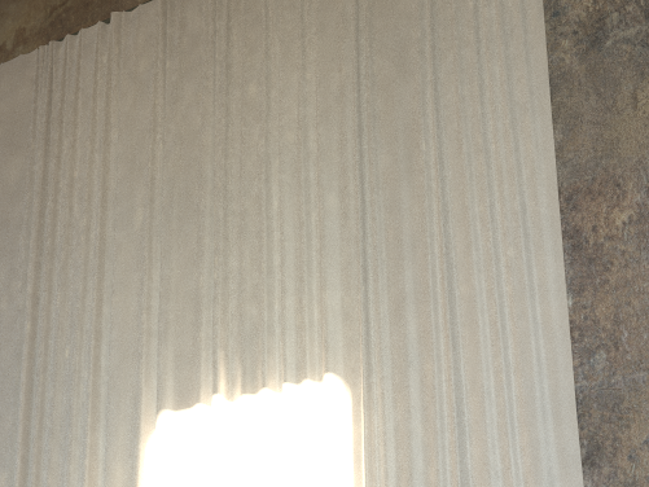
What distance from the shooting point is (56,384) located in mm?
10251

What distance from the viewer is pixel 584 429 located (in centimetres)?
773

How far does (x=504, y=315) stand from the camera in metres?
8.27

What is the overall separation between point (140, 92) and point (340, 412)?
4110 millimetres

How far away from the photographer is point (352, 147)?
9639mm

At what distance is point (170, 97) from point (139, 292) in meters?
1.88

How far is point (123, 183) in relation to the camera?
427 inches

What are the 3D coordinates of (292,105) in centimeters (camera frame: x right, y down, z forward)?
(-27, -113, 1015)

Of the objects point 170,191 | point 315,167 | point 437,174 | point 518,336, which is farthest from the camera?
point 170,191

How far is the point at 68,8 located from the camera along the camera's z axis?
41.2 feet

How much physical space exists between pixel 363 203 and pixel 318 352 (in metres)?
1.24

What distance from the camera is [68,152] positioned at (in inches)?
448

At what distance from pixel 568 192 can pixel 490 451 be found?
2.06 m

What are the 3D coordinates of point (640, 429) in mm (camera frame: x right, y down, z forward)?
(2131, 1225, 7531)

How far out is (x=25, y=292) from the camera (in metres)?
11.0

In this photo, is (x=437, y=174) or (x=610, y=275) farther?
(x=437, y=174)

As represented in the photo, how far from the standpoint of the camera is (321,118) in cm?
988

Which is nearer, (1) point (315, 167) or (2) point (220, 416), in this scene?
(2) point (220, 416)

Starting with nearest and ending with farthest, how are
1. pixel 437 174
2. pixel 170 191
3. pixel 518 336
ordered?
pixel 518 336
pixel 437 174
pixel 170 191

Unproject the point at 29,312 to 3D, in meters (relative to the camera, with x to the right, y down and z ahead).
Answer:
(-2.73, 0.65, 10.75)

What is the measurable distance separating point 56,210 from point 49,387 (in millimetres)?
1794

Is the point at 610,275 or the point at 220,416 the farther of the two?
the point at 220,416

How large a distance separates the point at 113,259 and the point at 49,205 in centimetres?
102
